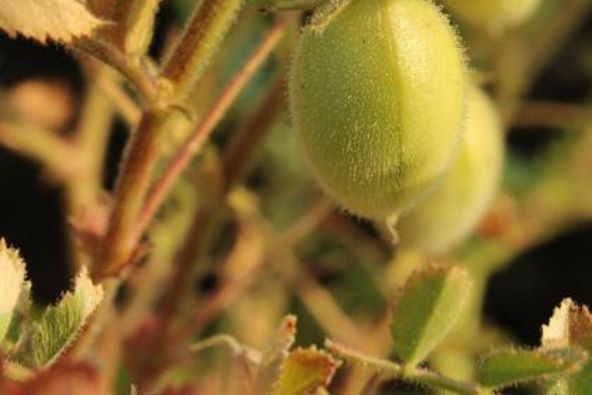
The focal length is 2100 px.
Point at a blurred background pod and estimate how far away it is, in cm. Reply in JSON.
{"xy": [460, 185], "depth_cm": 24.9}
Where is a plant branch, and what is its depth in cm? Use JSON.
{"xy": [207, 124], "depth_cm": 21.2}
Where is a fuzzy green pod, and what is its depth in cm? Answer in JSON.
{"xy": [379, 99], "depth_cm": 19.2}
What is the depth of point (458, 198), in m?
0.25
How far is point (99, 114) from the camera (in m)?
0.31
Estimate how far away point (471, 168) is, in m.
0.25
